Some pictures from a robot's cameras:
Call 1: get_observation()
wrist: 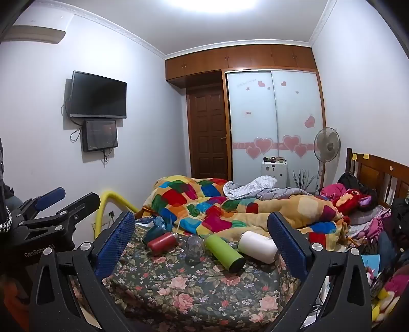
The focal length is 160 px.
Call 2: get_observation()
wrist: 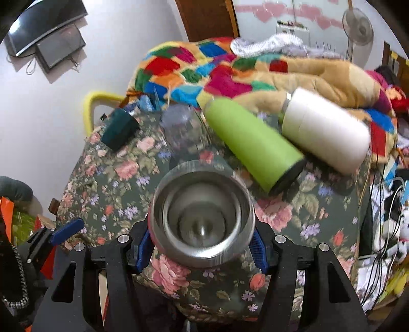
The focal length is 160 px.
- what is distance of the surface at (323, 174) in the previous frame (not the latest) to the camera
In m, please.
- 1.85 meters
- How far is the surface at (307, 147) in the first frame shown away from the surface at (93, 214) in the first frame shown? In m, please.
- 2.84 meters
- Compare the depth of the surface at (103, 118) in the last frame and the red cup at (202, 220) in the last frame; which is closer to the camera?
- the red cup at (202, 220) in the last frame
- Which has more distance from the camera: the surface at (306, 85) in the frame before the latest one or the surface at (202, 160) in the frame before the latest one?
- the surface at (202, 160) in the frame before the latest one
